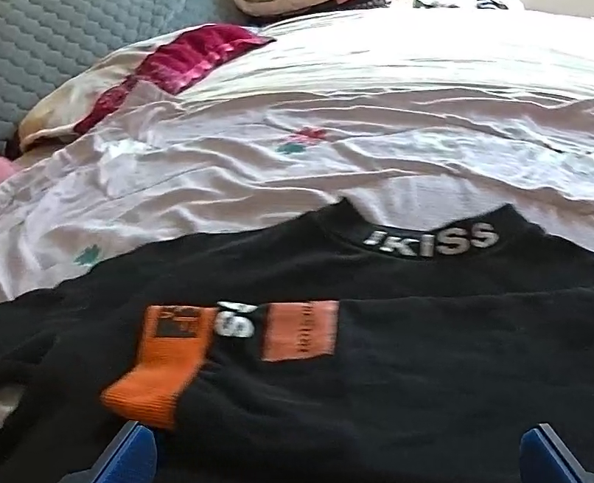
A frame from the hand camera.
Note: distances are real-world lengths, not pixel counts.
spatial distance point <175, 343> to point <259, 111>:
45 cm.
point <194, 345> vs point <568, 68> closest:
Point <194, 345>.
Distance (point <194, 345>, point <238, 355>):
3 cm.
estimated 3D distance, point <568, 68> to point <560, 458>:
82 cm.
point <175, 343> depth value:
27 cm.
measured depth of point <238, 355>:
26 cm.
